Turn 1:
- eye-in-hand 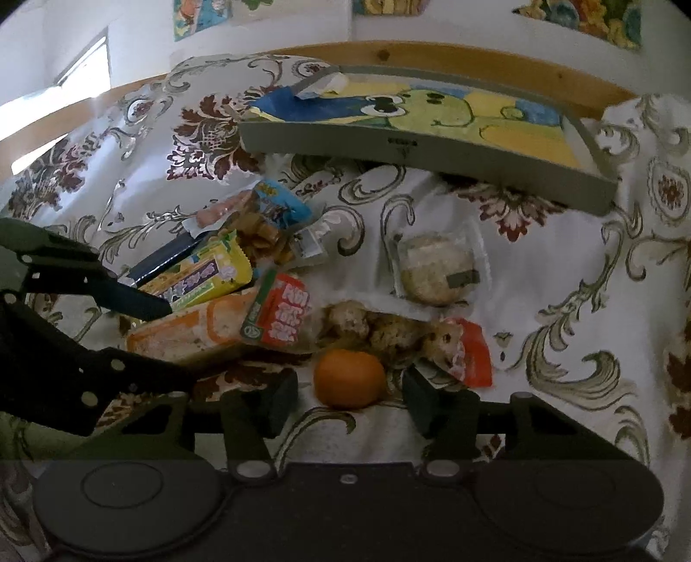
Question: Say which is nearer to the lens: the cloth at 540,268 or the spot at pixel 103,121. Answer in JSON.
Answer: {"result": "cloth at 540,268"}

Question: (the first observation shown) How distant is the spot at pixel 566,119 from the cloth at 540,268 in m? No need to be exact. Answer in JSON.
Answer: {"result_m": 0.29}

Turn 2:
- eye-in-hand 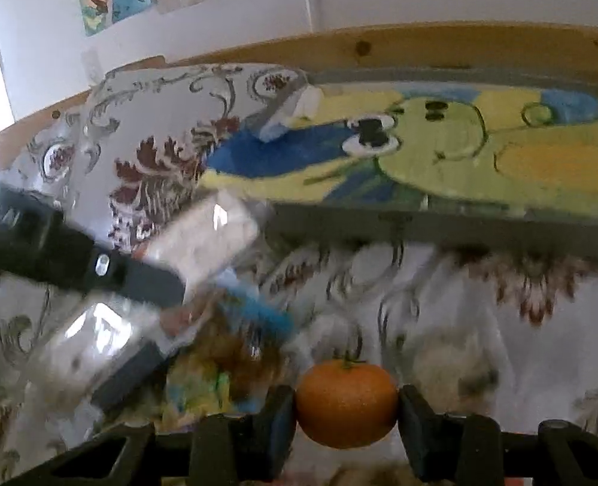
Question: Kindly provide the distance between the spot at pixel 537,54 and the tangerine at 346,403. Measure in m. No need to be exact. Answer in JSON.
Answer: {"result_m": 0.47}

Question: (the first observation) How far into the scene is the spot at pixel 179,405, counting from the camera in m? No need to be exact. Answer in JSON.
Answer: {"result_m": 0.08}

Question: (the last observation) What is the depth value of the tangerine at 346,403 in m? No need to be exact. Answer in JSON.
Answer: {"result_m": 0.13}

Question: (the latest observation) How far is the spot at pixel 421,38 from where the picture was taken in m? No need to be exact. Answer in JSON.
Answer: {"result_m": 0.49}

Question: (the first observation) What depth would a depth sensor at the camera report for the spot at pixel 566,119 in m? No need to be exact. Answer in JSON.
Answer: {"result_m": 0.31}

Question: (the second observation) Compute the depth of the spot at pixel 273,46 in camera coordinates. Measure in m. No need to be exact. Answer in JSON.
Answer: {"result_m": 0.59}

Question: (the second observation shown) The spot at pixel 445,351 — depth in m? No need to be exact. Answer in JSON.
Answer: {"result_m": 0.25}

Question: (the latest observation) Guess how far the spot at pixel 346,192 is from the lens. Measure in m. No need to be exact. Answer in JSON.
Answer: {"result_m": 0.37}

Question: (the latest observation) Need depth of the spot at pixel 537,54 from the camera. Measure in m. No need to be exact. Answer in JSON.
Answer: {"result_m": 0.42}

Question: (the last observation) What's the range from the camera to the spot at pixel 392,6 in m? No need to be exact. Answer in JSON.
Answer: {"result_m": 0.54}

